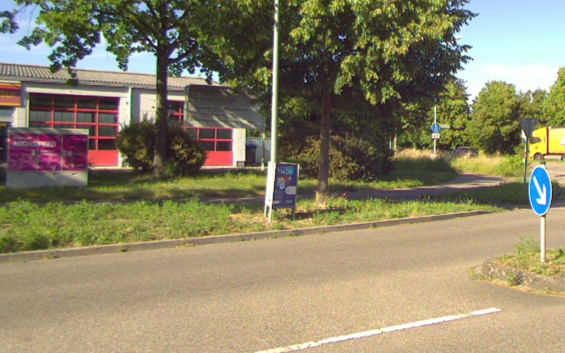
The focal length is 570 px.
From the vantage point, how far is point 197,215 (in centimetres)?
1142

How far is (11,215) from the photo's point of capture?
35.6 ft

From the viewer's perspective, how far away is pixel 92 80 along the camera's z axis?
30188 millimetres

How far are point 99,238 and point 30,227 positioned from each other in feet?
3.24

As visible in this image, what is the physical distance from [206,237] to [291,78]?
4.70 meters

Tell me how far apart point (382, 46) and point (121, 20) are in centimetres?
988

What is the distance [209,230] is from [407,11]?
6.17 m

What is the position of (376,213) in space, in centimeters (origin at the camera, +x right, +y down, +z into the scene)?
(214, 81, 1287)

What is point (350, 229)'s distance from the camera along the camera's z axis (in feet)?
36.5

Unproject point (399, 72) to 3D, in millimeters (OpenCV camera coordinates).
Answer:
(2522, -2153, 12030)

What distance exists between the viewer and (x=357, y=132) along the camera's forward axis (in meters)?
22.8

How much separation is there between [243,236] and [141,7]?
1196 centimetres

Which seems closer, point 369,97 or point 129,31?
point 369,97

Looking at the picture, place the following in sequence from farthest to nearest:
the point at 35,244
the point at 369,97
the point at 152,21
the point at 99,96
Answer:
the point at 99,96
the point at 152,21
the point at 369,97
the point at 35,244

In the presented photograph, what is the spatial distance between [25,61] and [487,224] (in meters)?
32.0

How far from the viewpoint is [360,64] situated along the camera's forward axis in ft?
40.7

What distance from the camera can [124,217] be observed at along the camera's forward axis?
11277mm

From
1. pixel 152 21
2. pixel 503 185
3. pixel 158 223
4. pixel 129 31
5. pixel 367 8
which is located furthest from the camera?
pixel 152 21

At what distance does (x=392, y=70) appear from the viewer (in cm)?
1239

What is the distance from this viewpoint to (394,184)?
2167 cm

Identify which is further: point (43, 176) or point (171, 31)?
point (171, 31)

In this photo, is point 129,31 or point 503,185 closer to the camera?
point 129,31

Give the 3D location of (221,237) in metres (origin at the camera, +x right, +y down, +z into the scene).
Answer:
(-1.03, 1.02, 10.57)
